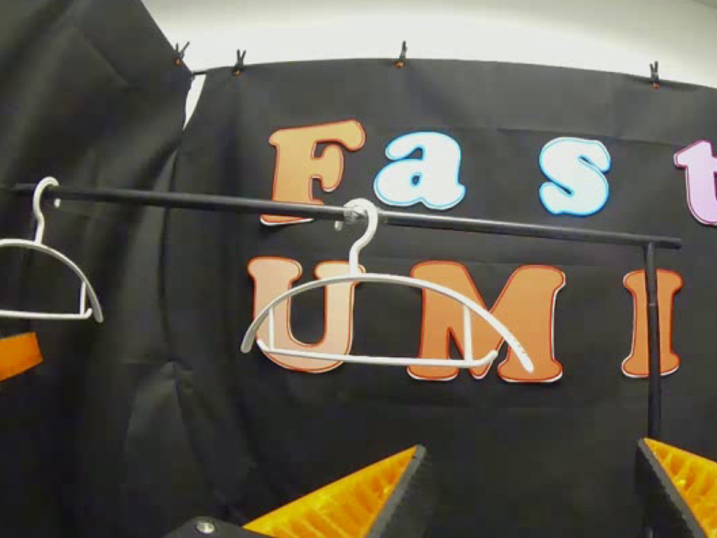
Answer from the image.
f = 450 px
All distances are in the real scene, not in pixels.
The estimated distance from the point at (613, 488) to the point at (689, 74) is 216.6 centimetres.
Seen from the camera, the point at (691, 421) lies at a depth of 79.0 centimetres.
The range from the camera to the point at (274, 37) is 172.0 centimetres.
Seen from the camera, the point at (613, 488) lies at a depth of 81.4 centimetres.
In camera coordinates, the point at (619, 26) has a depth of 162.7 centimetres.
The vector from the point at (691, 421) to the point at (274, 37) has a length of 225.2 centimetres.
